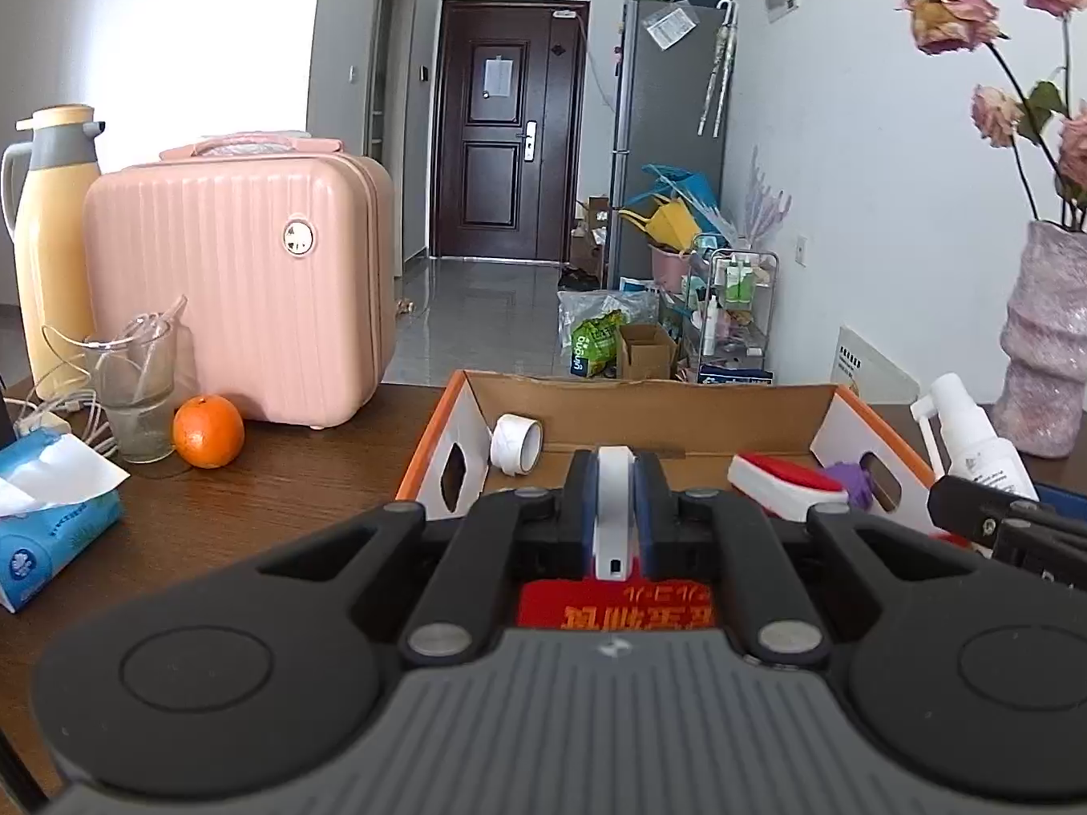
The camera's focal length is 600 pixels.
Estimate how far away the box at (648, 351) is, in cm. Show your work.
Real size ~ 22.0 cm
Edge pixels: (618, 351), (675, 351)
Size in the image = 675 - 618 = 57 px
Depth = focal length * real size / size in the image = 600 * 22.0 / 57 = 231.6 cm
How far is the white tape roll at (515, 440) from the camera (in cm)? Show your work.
Real size ~ 4.8 cm
Edge pixels: (508, 475), (523, 416)
Size in the image = sqrt((523 - 508)**2 + (475 - 416)**2) = 61 px
Depth = focal length * real size / size in the image = 600 * 4.8 / 61 = 47.2 cm
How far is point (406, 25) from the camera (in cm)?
360.8
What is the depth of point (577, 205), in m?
4.735
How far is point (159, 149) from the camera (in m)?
2.288
